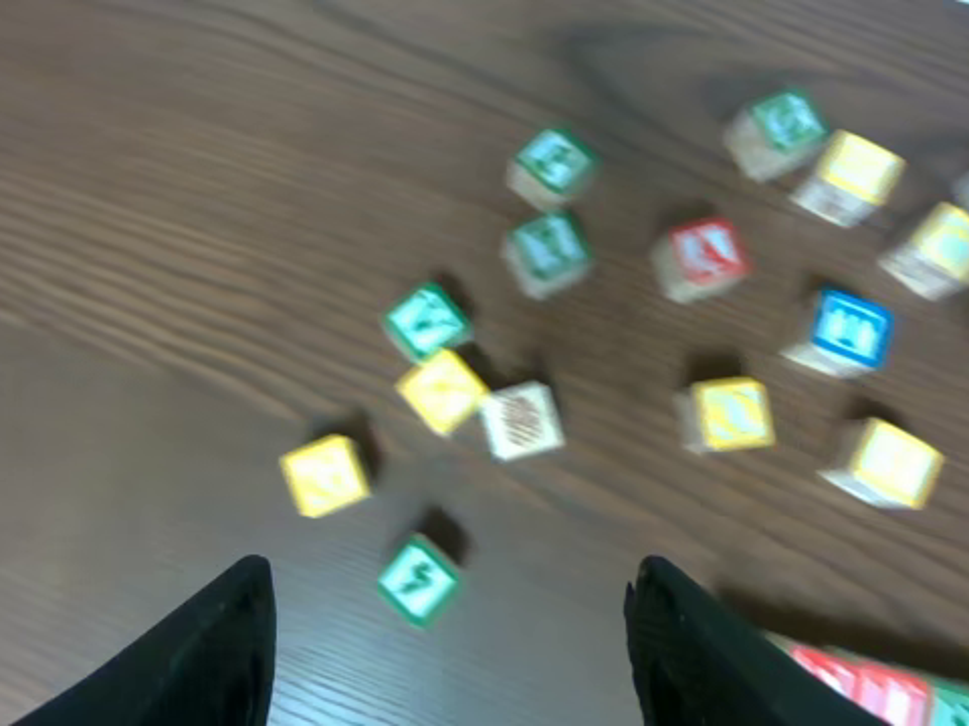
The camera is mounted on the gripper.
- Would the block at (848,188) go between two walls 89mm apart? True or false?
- true
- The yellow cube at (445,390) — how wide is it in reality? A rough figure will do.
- 31mm
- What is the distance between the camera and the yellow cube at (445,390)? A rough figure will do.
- 309mm
